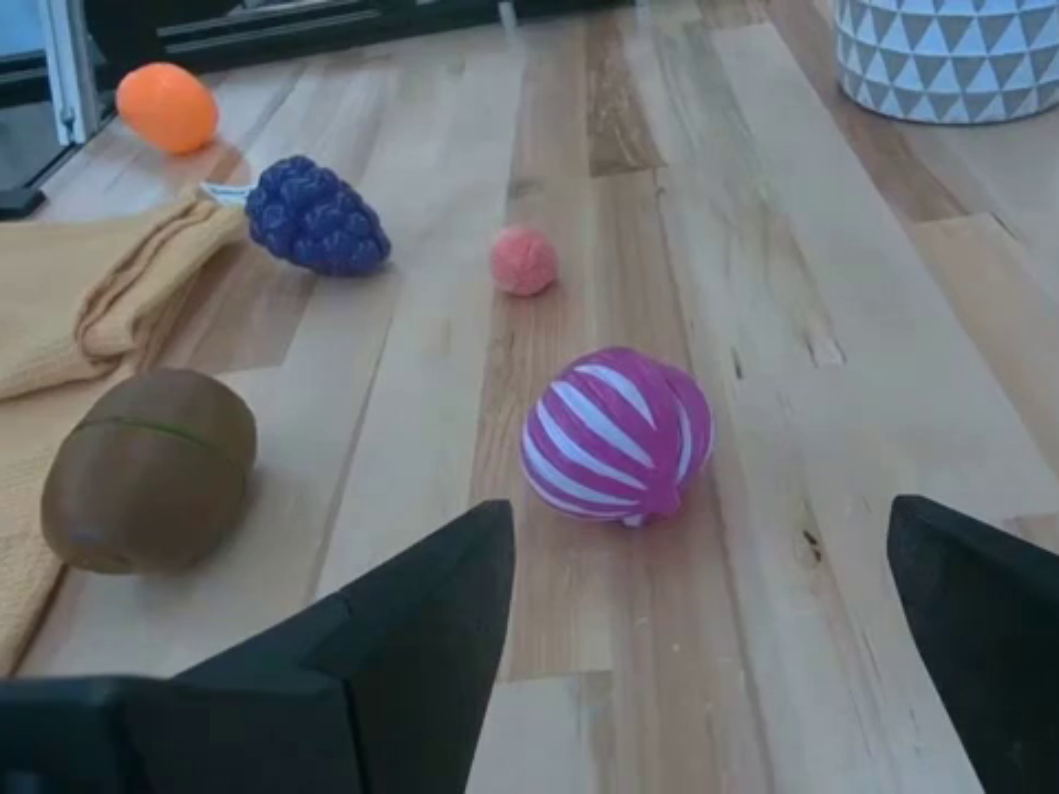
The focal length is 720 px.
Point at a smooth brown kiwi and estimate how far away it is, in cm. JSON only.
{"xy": [144, 484], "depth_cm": 20.2}
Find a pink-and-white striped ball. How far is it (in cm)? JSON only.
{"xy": [616, 437], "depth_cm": 18.4}
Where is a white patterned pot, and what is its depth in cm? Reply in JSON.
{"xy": [949, 62], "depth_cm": 33.2}
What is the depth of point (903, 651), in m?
0.177
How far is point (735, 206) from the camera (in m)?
0.332
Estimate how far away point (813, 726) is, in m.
0.167
